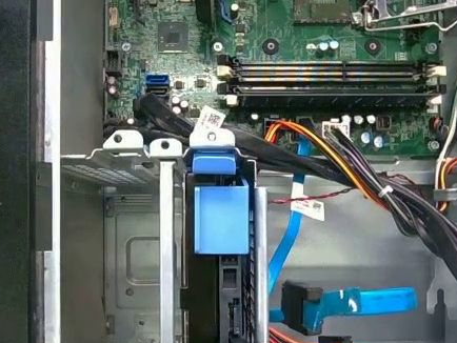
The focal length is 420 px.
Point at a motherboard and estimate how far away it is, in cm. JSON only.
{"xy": [255, 36], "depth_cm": 30.3}
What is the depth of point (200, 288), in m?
0.16
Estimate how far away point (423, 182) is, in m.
0.31
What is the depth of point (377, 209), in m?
0.32
